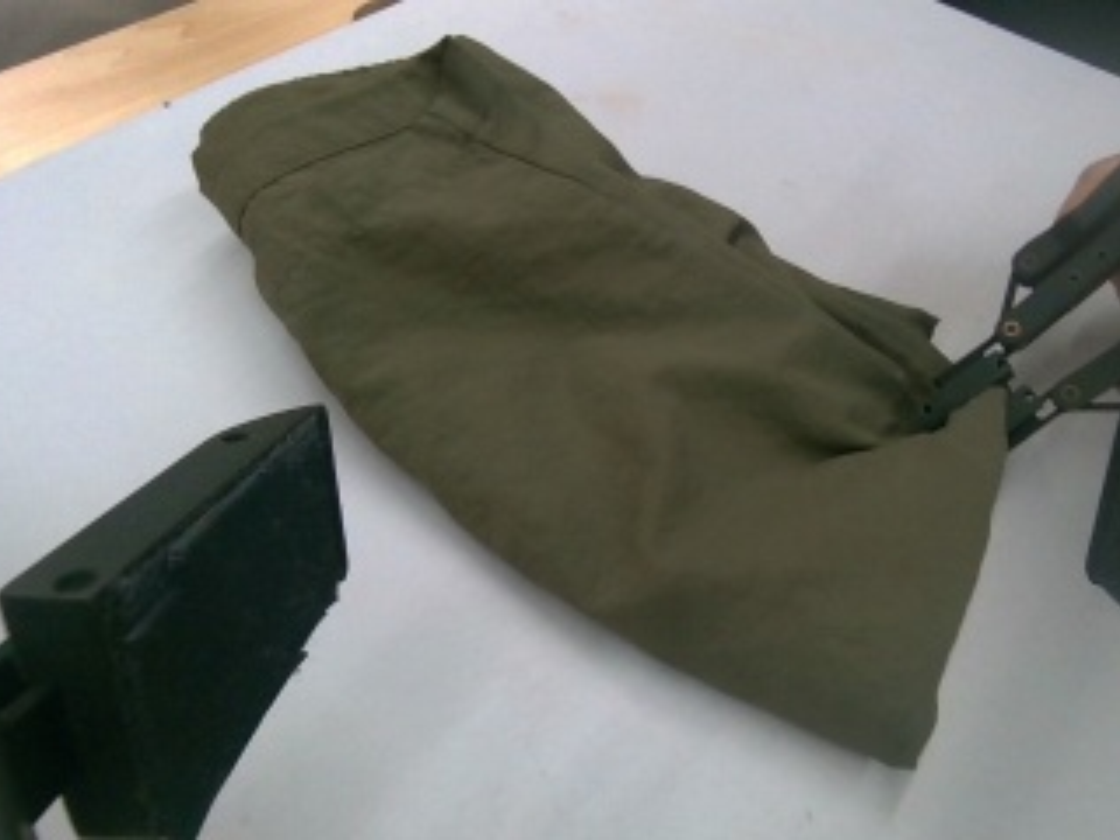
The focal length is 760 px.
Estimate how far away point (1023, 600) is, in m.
0.25
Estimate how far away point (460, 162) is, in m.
0.27
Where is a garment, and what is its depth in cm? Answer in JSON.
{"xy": [642, 397], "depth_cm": 23.3}
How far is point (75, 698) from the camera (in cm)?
5.8
